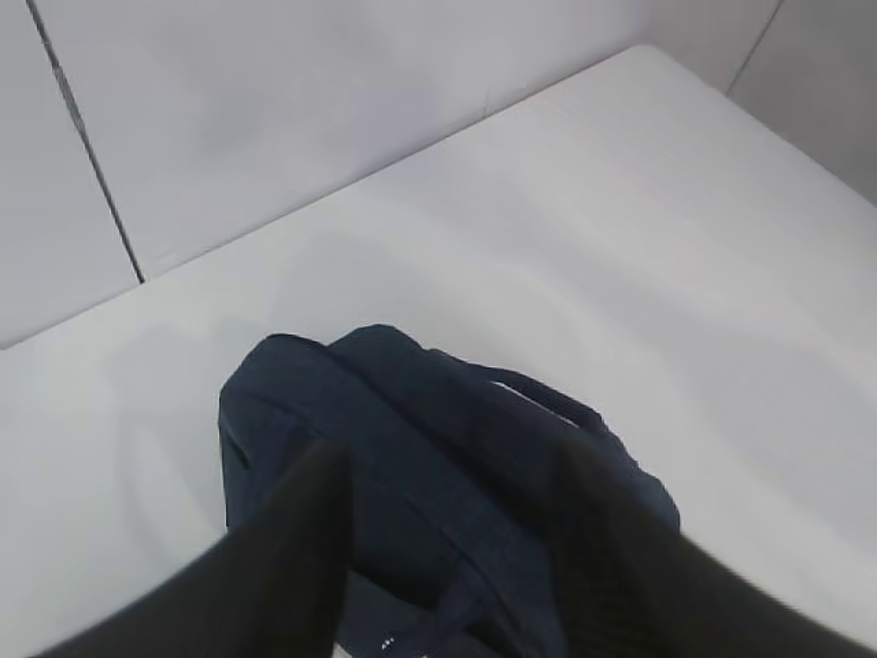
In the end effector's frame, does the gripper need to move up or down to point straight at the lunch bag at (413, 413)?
down
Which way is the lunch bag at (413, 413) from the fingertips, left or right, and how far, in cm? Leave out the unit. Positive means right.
-1.5
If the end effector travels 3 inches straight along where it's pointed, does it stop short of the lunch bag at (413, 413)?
Yes.
